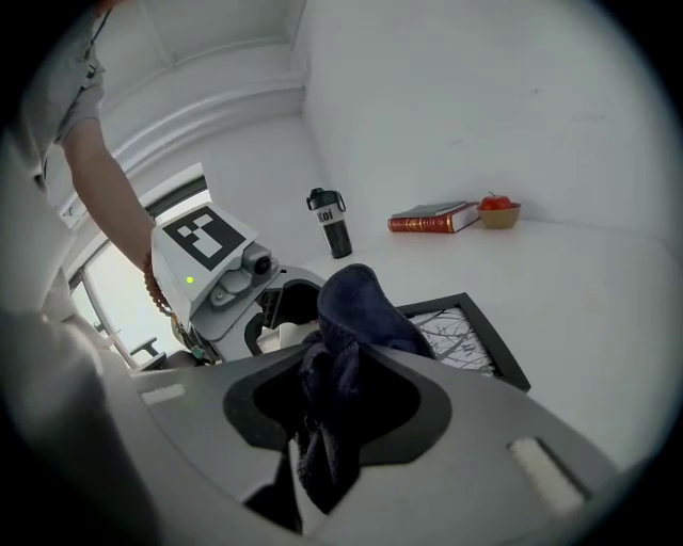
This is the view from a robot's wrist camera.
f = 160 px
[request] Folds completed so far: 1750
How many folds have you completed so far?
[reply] I have completed 1750 folds so far.
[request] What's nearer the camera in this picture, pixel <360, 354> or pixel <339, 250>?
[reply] Pixel <360, 354>
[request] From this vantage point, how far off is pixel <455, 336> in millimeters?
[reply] About 123 mm
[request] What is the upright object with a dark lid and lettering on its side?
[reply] It is a drink bottle or shaker.
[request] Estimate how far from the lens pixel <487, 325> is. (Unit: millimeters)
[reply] About 114 mm
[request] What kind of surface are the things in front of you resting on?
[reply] A plain white tabletop.
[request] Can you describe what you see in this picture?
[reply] A gripper holds a dark blue cloth over a white table with a framed picture, a bottle, books and a small bowl of red fruit, while a person's arm reaches to another gripper device with a black-and-white marker on it.
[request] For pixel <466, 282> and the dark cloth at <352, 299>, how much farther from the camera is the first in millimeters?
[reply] About 76 mm
